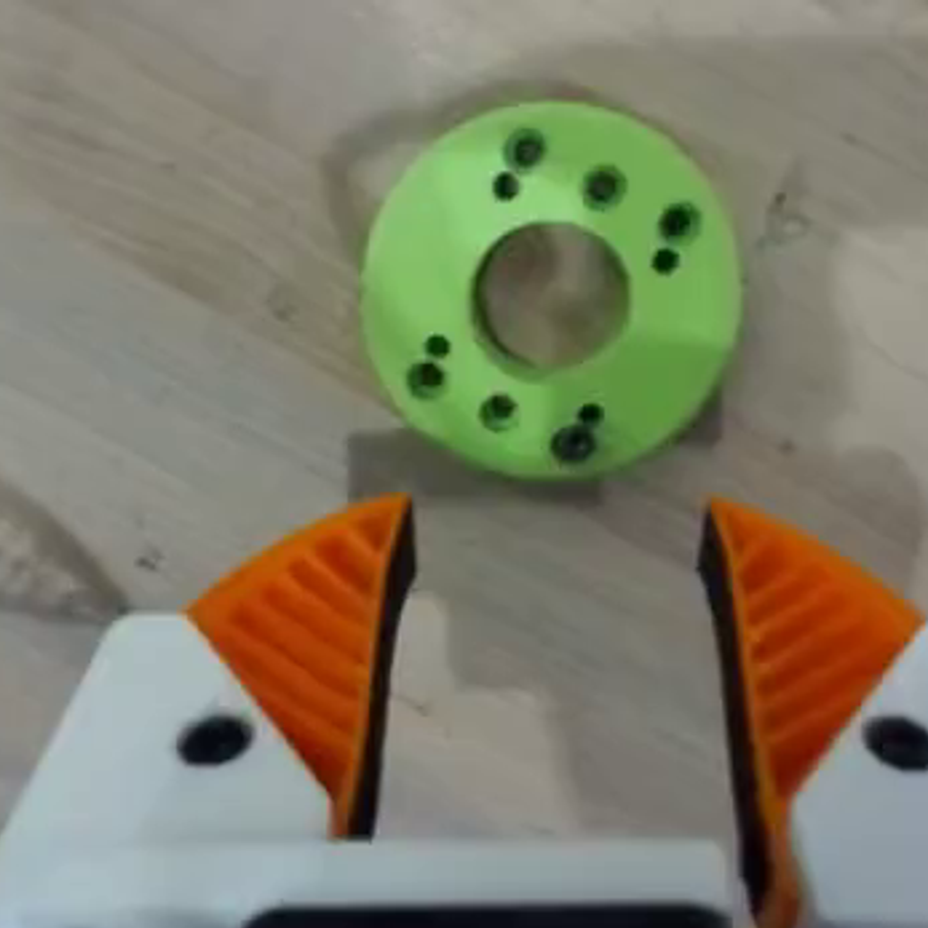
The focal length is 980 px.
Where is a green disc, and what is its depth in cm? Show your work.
Pixel: (538, 161)
Opposite edges: (362, 290), (739, 290)
Size in the image = 739 - 362 = 377 px
True size ≈ 8.6 cm
Distance = focal length * true size / size in the image = 980 * 8.6 / 377 = 22.4 cm
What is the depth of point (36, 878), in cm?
9.8
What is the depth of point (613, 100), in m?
0.228
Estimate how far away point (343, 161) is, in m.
0.235
